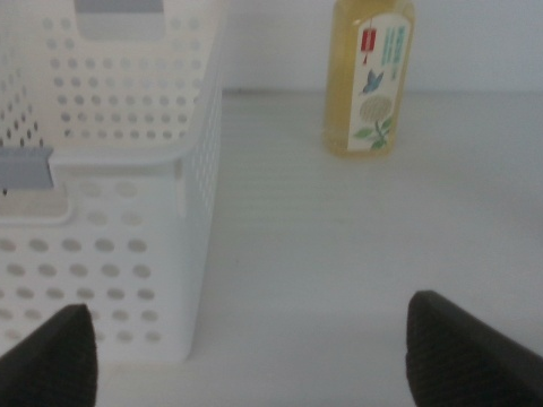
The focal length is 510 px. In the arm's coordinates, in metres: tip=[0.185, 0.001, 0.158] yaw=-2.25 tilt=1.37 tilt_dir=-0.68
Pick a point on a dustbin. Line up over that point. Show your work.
Dustbin: at (105, 227)
Spot straight below the gripper: below the picture
Error right in the picture ≈ -0.060 m
Error up in the picture ≈ 0.094 m
Picture right, in the arm's axes = (cos(yaw), sin(yaw)) = (cos(-2.25), sin(-2.25)) = (-0.628, -0.778)
Picture up, in the arm's axes = (-sin(yaw), cos(yaw)) = (0.778, -0.628)
Move = error right · picture right + error up · picture up = -0.060 · (-0.628, -0.778) + 0.094 · (0.778, -0.628) = (0.111, -0.012) m
Goal = tip + move = (0.185, 0.001) + (0.111, -0.012) = (0.296, -0.011) m
Distance to move = √(0.111² + (-0.012)²) = 0.112 m
Already lined up (within 0.02 m)? 0.112 ≥ 0.02, so no
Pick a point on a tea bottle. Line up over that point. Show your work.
Tea bottle: at (370, 77)
Spot straight below the gripper: below the picture
Error right in the picture ≈ 0.109 m
Error up in the picture ≈ 0.340 m
Picture right, in the arm's axes = (cos(yaw), sin(yaw)) = (cos(-2.25), sin(-2.25)) = (-0.628, -0.778)
Picture up, in the arm's axes = (-sin(yaw), cos(yaw)) = (0.778, -0.628)
Move = error right · picture right + error up · picture up = 0.109 · (-0.628, -0.778) + 0.340 · (0.778, -0.628) = (0.196, -0.298) m
Goal = tip + move = (0.185, 0.001) + (0.196, -0.298) = (0.381, -0.297) m
Distance to move = √(0.196² + (-0.298)²) = 0.357 m
Already lined up (within 0.02 m)? 0.357 ≥ 0.02, so no
